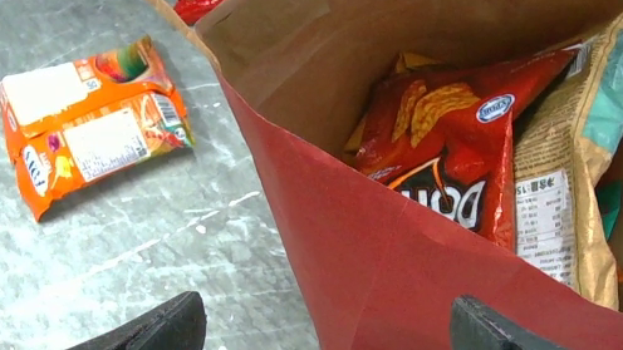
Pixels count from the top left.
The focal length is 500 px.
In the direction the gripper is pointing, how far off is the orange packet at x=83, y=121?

0.277 metres.

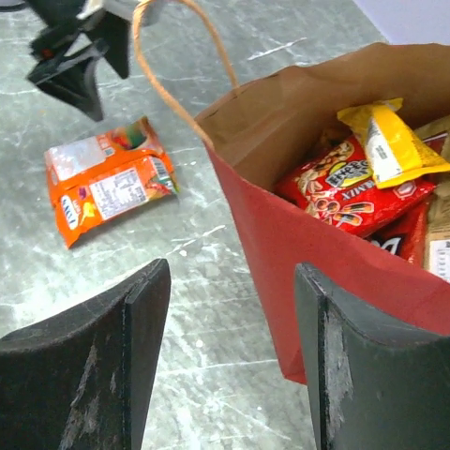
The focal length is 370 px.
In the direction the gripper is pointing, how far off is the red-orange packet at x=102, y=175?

0.257 metres.

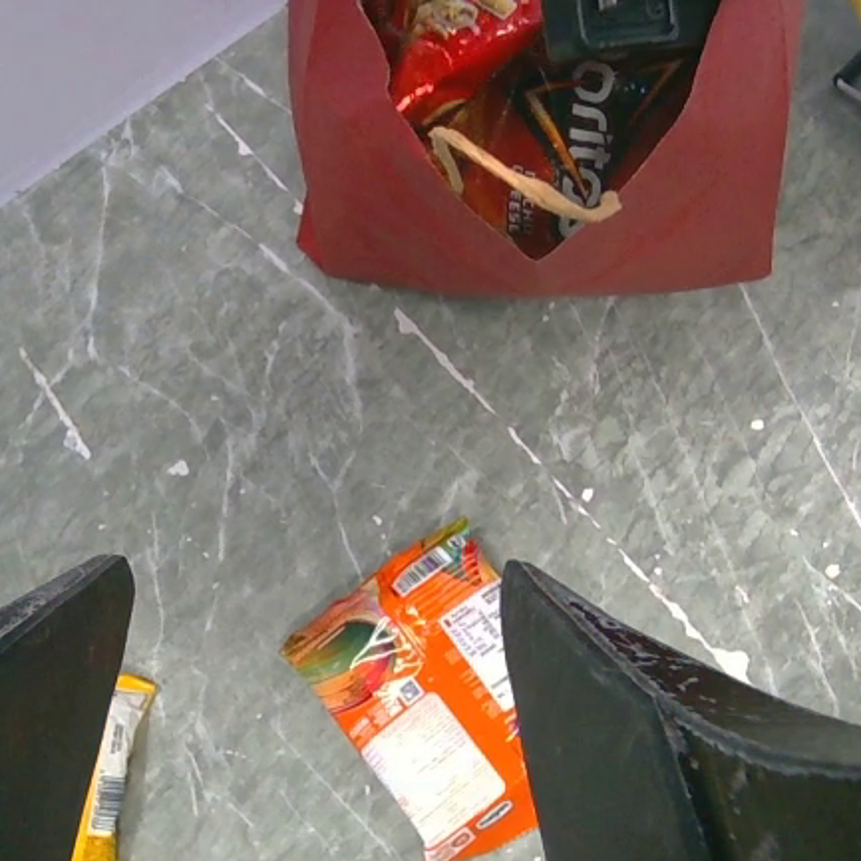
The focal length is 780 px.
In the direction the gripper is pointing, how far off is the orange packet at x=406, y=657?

0.121 metres.

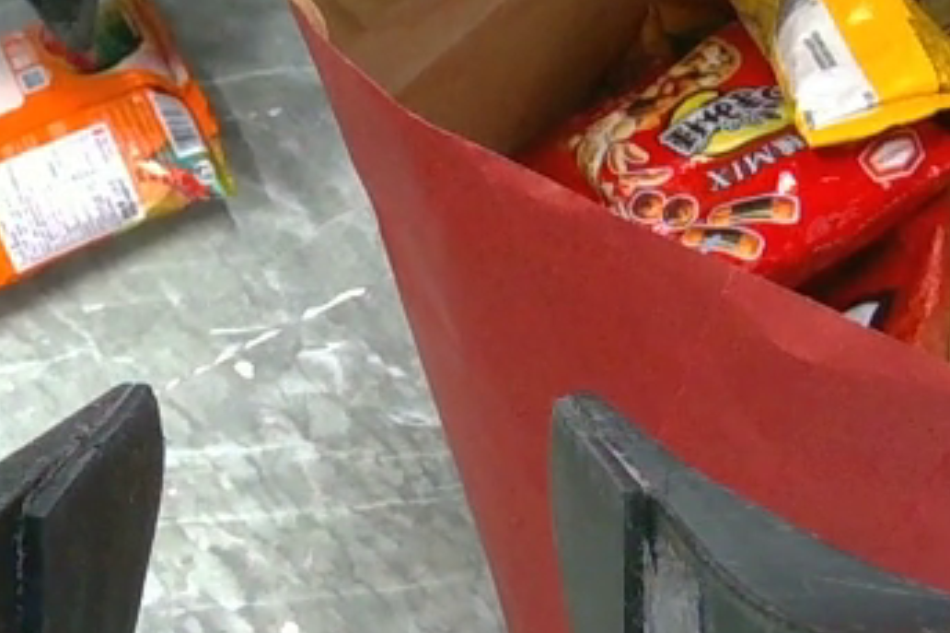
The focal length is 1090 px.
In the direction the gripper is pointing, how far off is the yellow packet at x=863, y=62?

0.176 metres.

